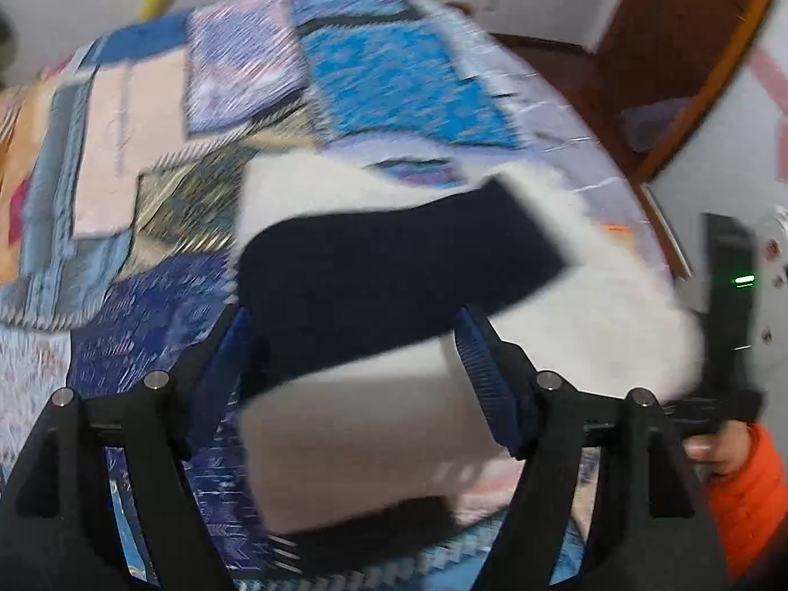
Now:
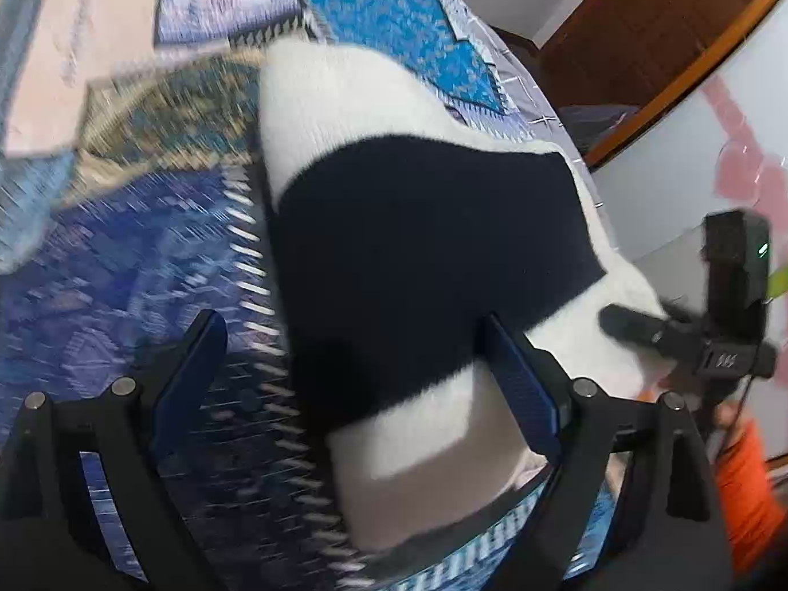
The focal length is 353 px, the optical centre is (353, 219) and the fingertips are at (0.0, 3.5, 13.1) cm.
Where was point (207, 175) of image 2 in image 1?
[216, 257]
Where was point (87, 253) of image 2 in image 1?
[134, 315]
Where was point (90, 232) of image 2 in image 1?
[135, 300]
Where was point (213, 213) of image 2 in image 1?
[214, 290]
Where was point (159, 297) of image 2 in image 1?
[179, 347]
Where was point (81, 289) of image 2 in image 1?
[128, 340]
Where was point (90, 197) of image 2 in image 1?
[137, 272]
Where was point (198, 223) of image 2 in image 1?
[205, 297]
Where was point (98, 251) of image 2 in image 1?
[141, 314]
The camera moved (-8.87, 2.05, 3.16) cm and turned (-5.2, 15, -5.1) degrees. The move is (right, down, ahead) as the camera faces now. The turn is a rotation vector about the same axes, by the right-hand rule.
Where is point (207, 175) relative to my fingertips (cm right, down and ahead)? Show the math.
Same point in image 1: (216, 257)
Lens distortion: small
With the camera's turn undone = (216, 257) rotated by (5.2, -15, 5.1) degrees = (94, 209)
Shift in x = 94 − 207 = -113 px
Pixels from centre = 94 − 353 = -259 px
Depth = (focal length × move right − pixels from centre × move ahead) / shift = (353 × (-8.87) − (-259) × 3.16) / (-113) = (-3131.11 − (-818.44)) / (-113) = -2312.67 / (-113) = 20.5 cm
Right of the camera ≈ -9.0 cm
Down from the camera ≈ -2.8 cm
Offset = (right, down, depth) − fingertips = (-9.0, -2.8, 20.5) − (0.0, 3.5, 13.1) = (-9.0, -6.3, 7.4) cm
If I closed now, would that point be between the fingertips? no
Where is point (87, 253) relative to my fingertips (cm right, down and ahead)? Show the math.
Same point in image 1: (134, 315)
Lens distortion: too large to triangulate
Depth ≈ 15.2 cm
Right of the camera ≈ -14.5 cm
Down from the camera ≈ 1.8 cm
Offset = (right, down, depth) − fingertips = (-14.5, 1.8, 15.2) − (0.0, 3.5, 13.1) = (-14.5, -1.7, 2.1) cm
If I closed now, would that point be between the fingertips? no
